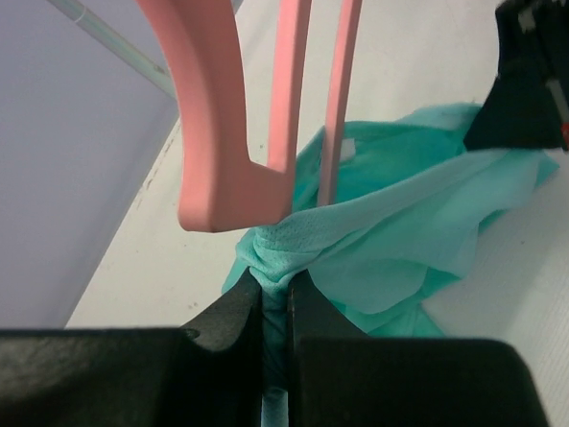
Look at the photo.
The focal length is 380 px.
In camera coordinates, point (90, 157) has a depth of 65.8cm.
The depth of point (384, 20) minus the depth of point (548, 310) comes out to 18.2cm.
Looking through the camera, point (444, 39) is about 48.9cm away.
Between point (384, 20) and point (174, 167), the distance is 41.8cm.
Of point (82, 161) and point (533, 134), the shallower in depth is point (533, 134).
Measured point to point, point (533, 134) and point (548, 310) are 20.7cm apart.
Point (174, 167) appears at a camera distance of 67.3cm.
